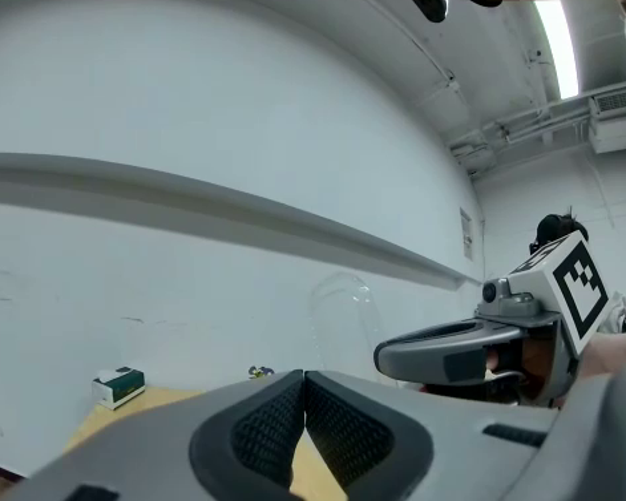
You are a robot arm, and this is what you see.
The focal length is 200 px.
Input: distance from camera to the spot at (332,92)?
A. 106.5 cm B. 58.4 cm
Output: A
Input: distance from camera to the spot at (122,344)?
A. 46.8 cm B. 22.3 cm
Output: A
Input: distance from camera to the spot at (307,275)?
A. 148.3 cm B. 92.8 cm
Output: B
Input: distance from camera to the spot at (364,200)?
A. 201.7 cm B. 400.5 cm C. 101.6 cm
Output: C
